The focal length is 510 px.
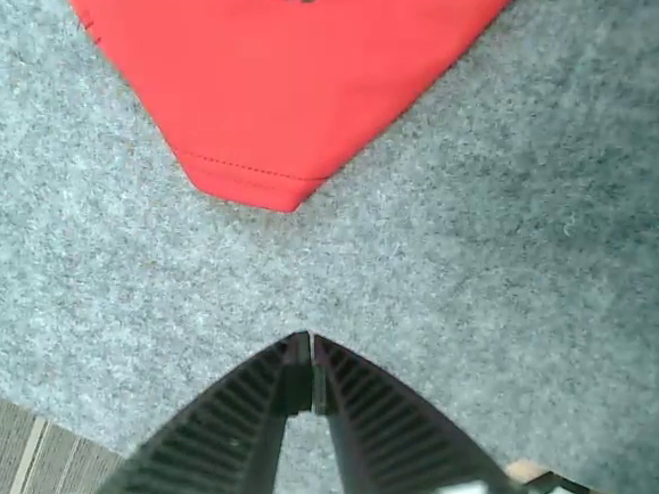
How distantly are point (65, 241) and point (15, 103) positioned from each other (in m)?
0.064

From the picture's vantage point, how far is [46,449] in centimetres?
125.9

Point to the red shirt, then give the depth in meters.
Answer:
(287, 76), 0.190 meters

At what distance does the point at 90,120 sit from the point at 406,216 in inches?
5.60

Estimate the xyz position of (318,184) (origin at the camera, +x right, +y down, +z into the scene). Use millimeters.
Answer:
(-4, -24, 202)

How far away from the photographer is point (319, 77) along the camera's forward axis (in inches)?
7.44

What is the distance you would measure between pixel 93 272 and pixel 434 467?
0.201m

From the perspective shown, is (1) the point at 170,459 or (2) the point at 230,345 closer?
(1) the point at 170,459

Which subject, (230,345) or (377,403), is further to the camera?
(230,345)

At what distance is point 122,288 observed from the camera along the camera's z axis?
23.8 centimetres

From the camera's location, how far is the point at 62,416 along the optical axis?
0.835 ft

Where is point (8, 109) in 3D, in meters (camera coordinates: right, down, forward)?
(-0.142, -0.061, 0.232)

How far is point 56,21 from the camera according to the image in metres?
0.221

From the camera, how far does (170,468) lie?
85mm

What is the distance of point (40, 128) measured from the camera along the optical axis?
0.231 meters

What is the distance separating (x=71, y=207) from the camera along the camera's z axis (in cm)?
23.5

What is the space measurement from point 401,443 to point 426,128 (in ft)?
0.460

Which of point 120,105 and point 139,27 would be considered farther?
point 120,105
